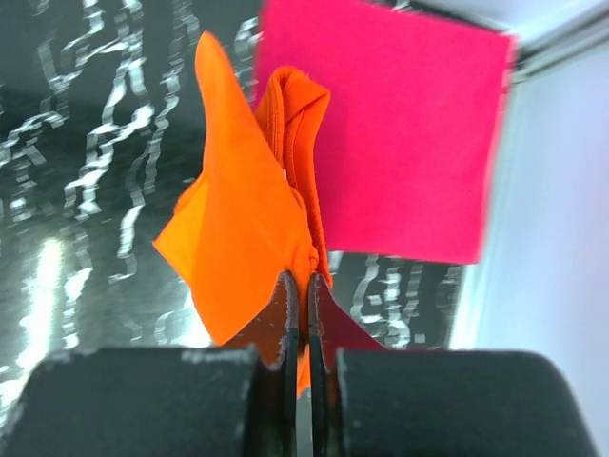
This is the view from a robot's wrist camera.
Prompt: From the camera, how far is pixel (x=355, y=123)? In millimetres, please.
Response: It's roughly 334 millimetres from the lens.

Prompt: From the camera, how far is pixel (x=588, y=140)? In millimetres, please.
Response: It's roughly 352 millimetres from the lens.

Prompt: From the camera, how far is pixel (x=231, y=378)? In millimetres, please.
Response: It's roughly 33 millimetres from the lens.

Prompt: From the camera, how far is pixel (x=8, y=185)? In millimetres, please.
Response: It's roughly 321 millimetres from the lens.

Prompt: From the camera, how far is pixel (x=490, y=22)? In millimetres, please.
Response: It's roughly 404 millimetres from the lens.

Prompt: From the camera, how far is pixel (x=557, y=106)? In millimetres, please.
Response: It's roughly 393 millimetres from the lens.

